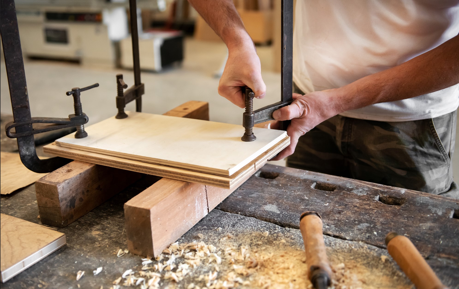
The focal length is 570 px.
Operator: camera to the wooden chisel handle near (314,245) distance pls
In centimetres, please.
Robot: Maybe 79.0 cm.
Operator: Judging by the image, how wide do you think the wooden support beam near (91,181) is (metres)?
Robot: Roughly 0.077 m.
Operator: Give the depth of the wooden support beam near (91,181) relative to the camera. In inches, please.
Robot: Maybe 37.3 in.
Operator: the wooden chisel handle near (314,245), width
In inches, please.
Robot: Probably around 1.1 in.
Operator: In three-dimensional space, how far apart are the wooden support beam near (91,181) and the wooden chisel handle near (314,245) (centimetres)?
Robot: Somewhere around 38.9 cm.
